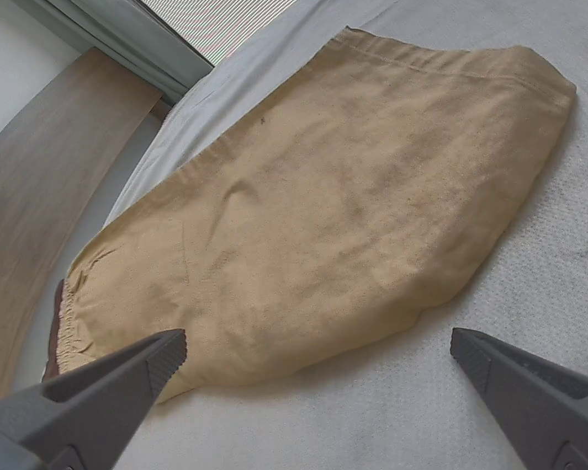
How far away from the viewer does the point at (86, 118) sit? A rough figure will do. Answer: approx. 35 inches
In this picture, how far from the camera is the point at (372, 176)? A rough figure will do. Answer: approx. 5 inches
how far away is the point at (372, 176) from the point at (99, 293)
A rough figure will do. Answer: approx. 11 inches
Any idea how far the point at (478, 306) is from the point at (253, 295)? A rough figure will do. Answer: approx. 4 inches
